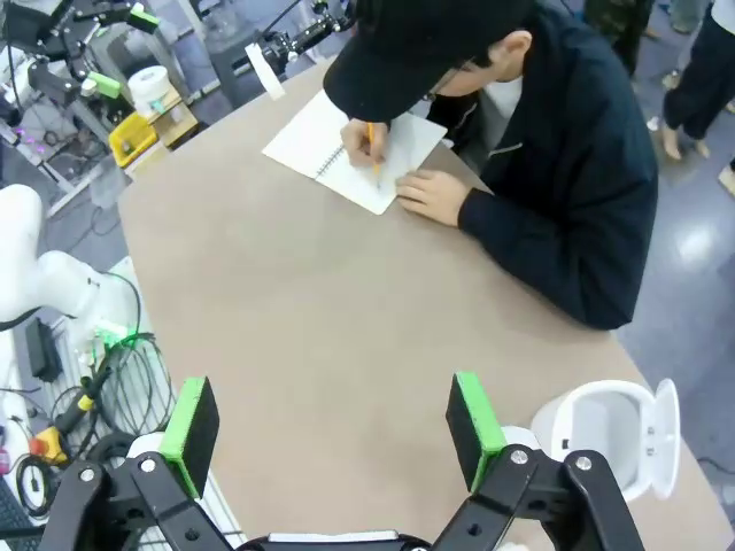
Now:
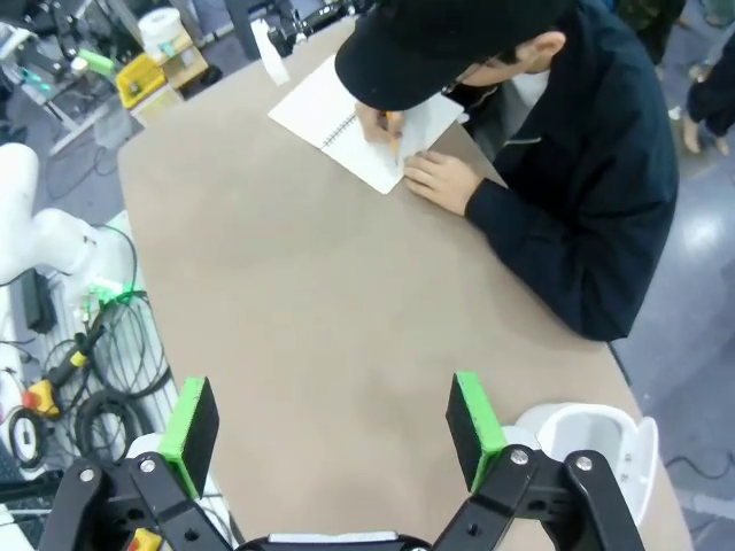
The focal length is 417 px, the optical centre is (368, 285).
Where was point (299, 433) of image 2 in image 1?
[313, 454]
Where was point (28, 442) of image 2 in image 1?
[36, 490]
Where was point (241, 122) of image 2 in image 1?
[236, 161]
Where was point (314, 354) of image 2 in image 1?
[322, 373]
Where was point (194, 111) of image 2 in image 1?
[190, 152]
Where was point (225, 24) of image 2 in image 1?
[211, 81]
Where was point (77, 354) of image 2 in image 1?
[84, 397]
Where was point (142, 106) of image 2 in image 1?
[136, 164]
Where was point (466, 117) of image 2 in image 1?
[451, 143]
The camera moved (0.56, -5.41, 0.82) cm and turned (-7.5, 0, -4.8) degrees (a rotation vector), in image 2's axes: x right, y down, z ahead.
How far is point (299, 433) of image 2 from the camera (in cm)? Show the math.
Same point in image 1: (313, 454)
Lens distortion: too large to triangulate
Estimated depth ≈ 55.2 cm
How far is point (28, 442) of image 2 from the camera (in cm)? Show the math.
Same point in image 1: (36, 490)
Lens distortion: too large to triangulate
Estimated depth ≈ 69.0 cm
